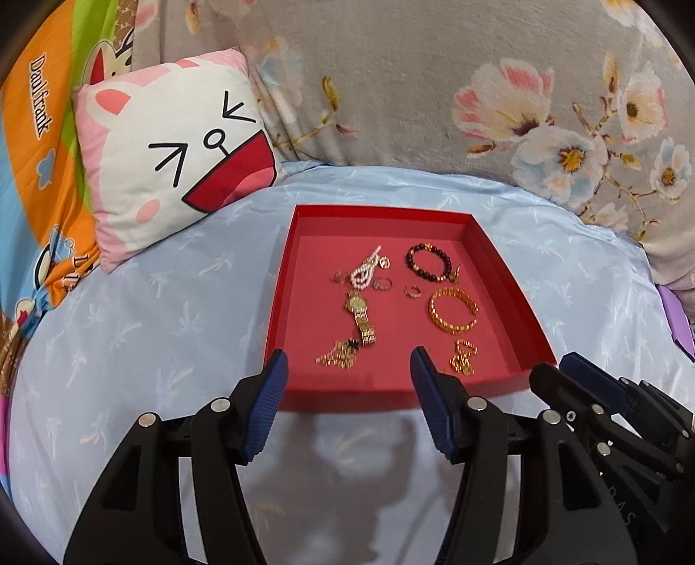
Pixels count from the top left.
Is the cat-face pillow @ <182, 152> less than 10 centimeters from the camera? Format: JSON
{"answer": false}
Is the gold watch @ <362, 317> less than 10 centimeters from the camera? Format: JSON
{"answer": false}
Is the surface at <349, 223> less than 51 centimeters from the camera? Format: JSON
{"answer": true}
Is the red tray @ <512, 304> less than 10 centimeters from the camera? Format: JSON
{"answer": false}
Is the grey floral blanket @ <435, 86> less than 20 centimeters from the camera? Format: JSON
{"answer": false}
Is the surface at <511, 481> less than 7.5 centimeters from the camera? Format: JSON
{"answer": false}
